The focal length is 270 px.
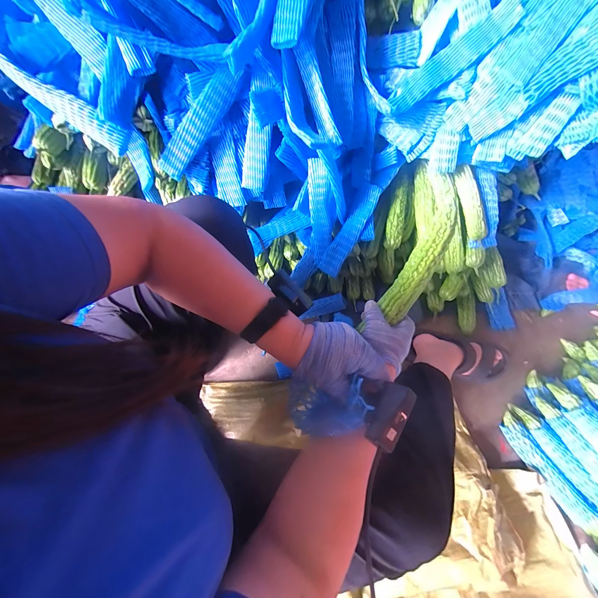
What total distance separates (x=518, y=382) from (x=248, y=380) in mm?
752

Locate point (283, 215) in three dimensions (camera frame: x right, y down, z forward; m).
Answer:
(-0.041, -0.215, 0.708)

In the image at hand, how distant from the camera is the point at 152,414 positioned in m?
0.25

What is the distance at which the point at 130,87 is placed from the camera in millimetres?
492

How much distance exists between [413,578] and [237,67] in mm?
1035

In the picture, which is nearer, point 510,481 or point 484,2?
point 484,2

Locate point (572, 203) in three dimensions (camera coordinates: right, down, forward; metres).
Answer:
(0.898, -0.312, 0.898)

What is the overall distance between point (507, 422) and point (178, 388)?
0.81 metres

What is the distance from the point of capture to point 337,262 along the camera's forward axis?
66.4cm

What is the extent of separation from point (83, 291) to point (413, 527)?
51.0 cm

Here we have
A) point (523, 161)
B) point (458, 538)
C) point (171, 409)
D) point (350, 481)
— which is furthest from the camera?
point (523, 161)

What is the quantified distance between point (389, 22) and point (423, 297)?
678 millimetres

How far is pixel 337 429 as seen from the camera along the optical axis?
32.0cm

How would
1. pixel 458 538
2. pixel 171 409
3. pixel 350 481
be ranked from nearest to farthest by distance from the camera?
1. pixel 171 409
2. pixel 350 481
3. pixel 458 538

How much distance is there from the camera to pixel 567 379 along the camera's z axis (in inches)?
28.28

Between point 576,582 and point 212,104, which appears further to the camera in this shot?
point 576,582

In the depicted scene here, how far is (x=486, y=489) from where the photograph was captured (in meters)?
0.61

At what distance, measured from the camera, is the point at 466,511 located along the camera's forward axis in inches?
22.99

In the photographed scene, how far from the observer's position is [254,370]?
77.9cm

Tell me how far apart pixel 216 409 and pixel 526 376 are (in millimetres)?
840

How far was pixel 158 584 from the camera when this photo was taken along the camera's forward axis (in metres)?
0.17

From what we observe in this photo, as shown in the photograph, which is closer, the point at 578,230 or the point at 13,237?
the point at 13,237

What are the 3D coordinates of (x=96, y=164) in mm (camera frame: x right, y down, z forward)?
(-484, -322, 655)
